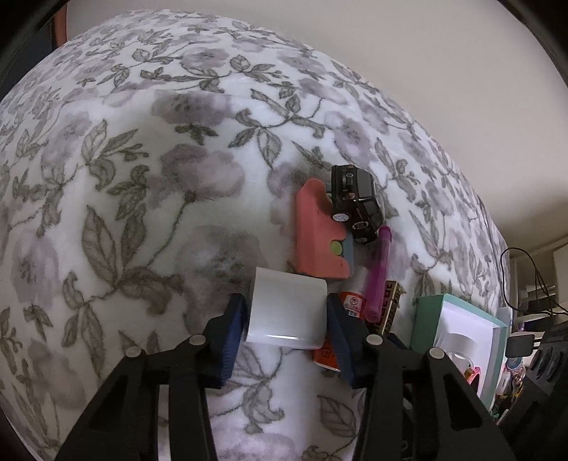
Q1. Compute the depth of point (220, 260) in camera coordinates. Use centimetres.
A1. About 13.2 centimetres.

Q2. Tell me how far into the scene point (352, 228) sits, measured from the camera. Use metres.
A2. Maybe 0.142 metres.

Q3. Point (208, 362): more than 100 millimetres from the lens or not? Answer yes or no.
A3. No

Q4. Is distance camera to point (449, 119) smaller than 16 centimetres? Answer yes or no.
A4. No

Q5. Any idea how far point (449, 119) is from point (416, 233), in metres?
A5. I'd say 0.273 metres.

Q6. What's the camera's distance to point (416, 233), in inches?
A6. It's roughly 7.8 inches from the lens.

